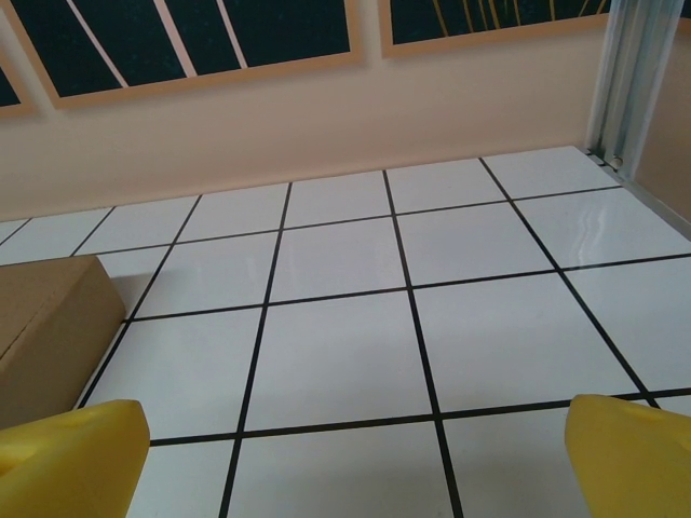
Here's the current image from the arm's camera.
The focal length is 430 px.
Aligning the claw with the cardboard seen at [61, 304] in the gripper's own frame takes 6.6 inches left and 2.3 inches down.
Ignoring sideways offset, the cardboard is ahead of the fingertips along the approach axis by 5.6 inches.
